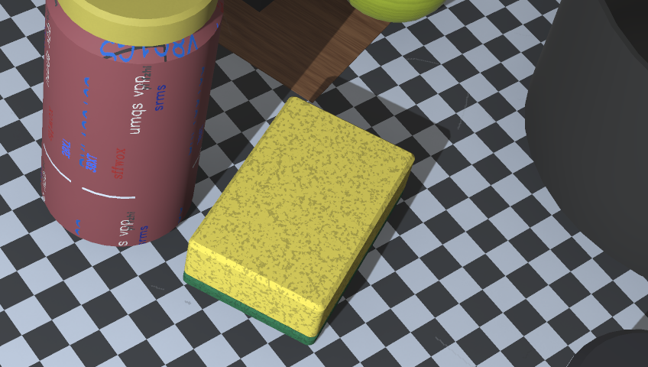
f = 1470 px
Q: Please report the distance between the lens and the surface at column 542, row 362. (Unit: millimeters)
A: about 670 mm
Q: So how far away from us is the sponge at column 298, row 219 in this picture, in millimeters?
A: about 656 mm
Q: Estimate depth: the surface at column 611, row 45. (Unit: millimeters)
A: about 647 mm
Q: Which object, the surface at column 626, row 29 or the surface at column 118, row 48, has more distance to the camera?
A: the surface at column 626, row 29
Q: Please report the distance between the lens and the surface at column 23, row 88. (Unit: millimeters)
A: about 715 mm
